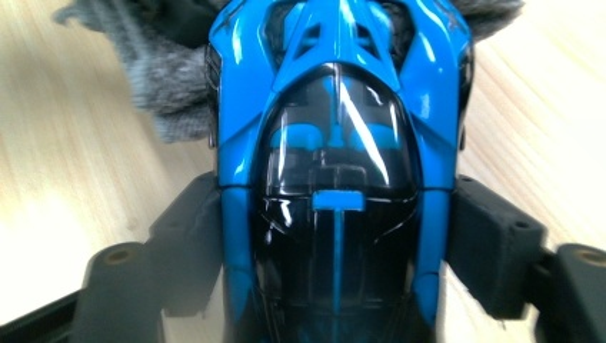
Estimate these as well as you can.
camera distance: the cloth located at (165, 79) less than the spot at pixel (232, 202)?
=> no
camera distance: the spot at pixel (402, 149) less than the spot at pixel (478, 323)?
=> yes
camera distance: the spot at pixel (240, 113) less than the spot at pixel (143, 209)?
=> yes
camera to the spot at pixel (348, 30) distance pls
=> 70mm
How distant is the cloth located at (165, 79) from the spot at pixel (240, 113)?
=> 59mm
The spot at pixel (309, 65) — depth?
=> 71mm
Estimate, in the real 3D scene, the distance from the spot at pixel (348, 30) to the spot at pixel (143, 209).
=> 130mm
